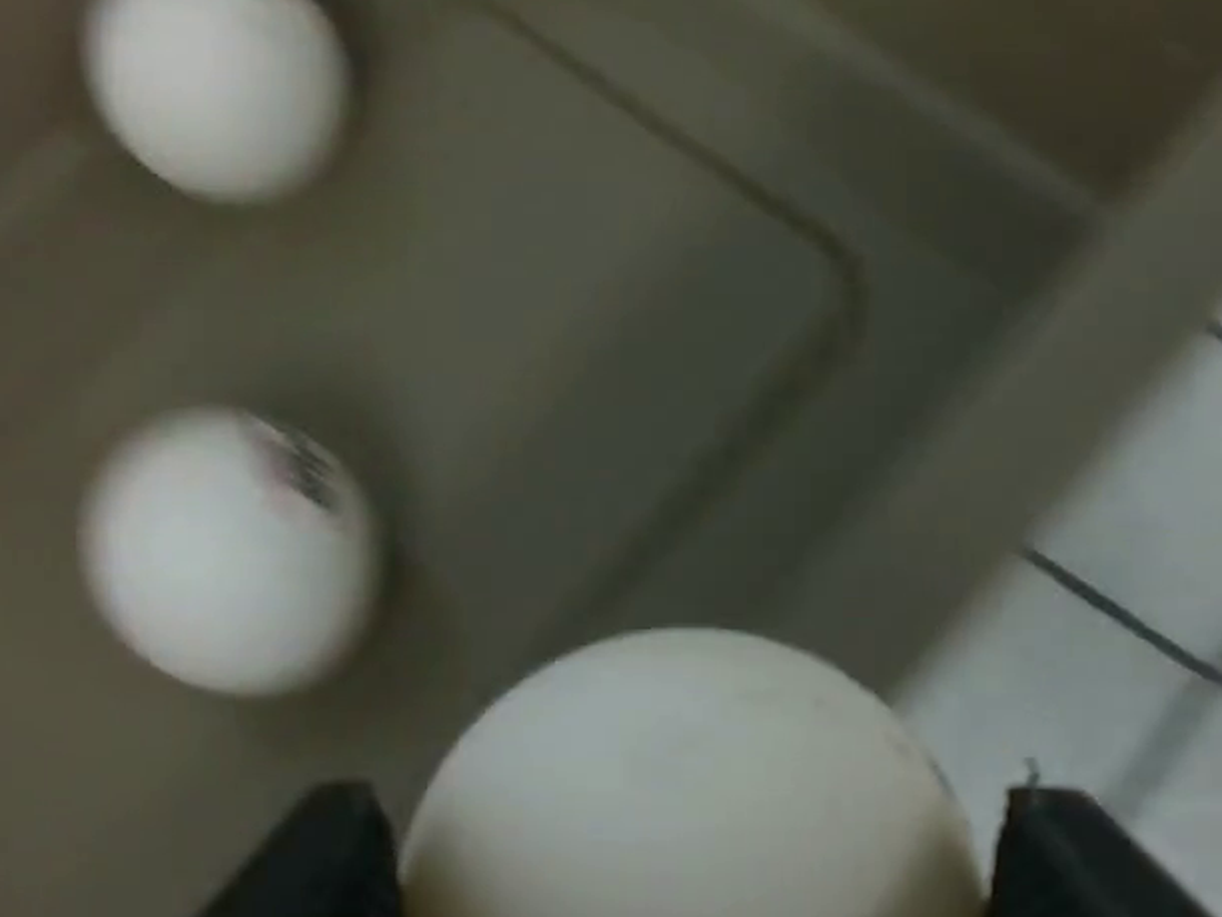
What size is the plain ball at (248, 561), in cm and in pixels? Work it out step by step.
Physical span: about 4.4 cm
Edge pixels: (93, 483), (368, 621)
Apparent span = sqrt((368 - 93)^2 + (621 - 483)^2) = 308 px
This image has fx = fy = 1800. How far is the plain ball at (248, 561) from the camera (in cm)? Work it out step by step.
Depth = focal length * physical span / apparent span = 1800 * 4.4 / 308 = 25.7 cm
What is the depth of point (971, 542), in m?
0.17
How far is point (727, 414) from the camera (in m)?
0.28
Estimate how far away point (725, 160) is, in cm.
29.8
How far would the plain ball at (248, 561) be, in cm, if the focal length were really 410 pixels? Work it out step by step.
Depth = focal length * physical span / apparent span = 410 * 4.4 / 308 = 5.9 cm
